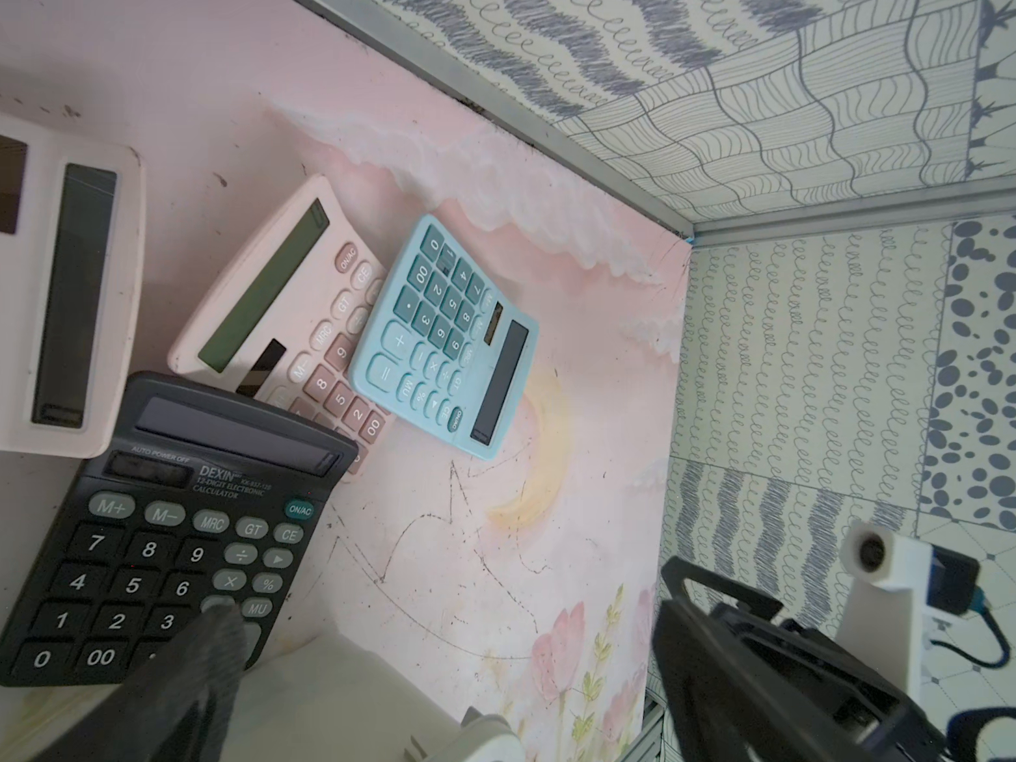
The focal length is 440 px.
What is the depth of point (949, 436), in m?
0.504
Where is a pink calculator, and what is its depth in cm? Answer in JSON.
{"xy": [273, 329], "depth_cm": 23.1}
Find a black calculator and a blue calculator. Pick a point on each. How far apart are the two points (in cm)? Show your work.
Black calculator: at (182, 529), depth ≈ 21.6 cm
Blue calculator: at (447, 348), depth ≈ 30.6 cm
Offset across the image ≈ 15.8 cm
Depth offset = 30.6 − 21.6 = 9.0 cm
Straight-line distance = √(offset across the image² + depth offset²) = √(15.8² + 9.0²) = 18.2 cm
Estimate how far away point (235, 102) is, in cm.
23.5
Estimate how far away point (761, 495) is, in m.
0.639
